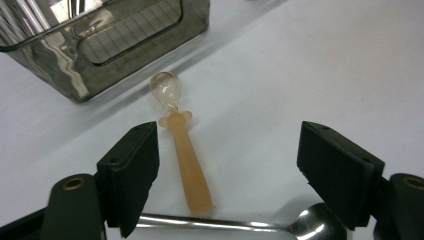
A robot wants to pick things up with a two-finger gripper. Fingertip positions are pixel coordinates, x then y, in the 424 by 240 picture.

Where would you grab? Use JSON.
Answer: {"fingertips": [[151, 143], [201, 129]]}

